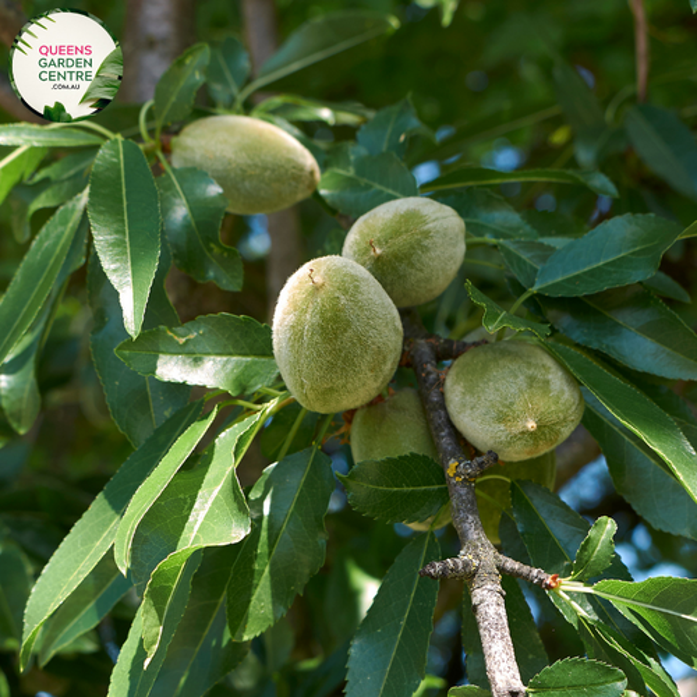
From this vantage point, how far off is the spot at [204, 193]?

11.0 inches

What's the distance from my viewpoint to the serrated green leaf near [96, 527]?

9.8 inches

Any idea how far the serrated green leaf near [96, 527] is from the leaf stem near [292, 434]?

2.2 inches

Estimate the real-world distance between the spot at [396, 423] and the fuzzy green fruit near [335, 335].

1.4 inches

Find the depth of the leaf stem near [292, 434].

10.6 inches

